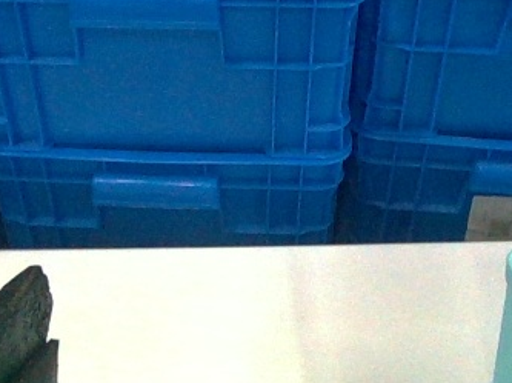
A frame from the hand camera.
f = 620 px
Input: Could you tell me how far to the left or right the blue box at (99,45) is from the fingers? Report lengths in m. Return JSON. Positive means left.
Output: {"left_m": 0.121}
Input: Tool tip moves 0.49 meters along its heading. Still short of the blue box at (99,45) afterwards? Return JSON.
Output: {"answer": false}
